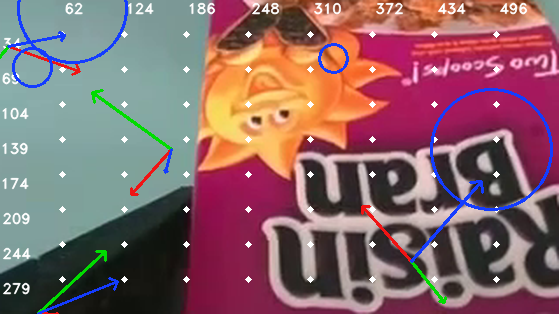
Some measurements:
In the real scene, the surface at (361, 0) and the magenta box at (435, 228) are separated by 5.6 centimetres, point to point.
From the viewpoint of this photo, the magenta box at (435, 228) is 7.8 centimetres away.
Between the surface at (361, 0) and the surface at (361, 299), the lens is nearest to the surface at (361, 299).
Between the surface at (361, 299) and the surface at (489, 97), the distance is 4.1 centimetres.
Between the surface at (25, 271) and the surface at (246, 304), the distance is 2.8 centimetres.
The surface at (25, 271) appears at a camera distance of 7.8 centimetres.
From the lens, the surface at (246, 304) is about 7.7 centimetres away.
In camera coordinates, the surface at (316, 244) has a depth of 8.0 centimetres.
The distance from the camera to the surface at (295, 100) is 9.8 centimetres.
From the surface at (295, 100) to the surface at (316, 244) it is 2.8 centimetres.
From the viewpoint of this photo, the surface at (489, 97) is 9.2 centimetres away.
